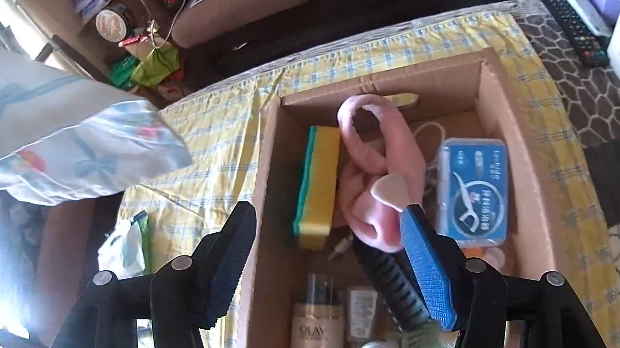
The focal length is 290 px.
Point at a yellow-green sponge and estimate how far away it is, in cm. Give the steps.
Position in the image: (319, 186)
Endpoints: (300, 184), (335, 190)
Apparent size = √((335 − 300)² + (190 − 184)²) = 36 px
Real size ≈ 2.9 cm
Distance = focal length × real size / apparent size = 290 × 2.9 / 36 = 23.4 cm
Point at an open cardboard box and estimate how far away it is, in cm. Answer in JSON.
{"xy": [495, 83], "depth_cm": 21.8}
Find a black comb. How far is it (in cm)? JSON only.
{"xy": [396, 285], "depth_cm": 20.0}
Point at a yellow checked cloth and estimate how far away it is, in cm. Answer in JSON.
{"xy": [222, 139], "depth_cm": 44.5}
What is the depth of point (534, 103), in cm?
27.4
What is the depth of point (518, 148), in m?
0.19
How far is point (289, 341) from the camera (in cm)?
21.0
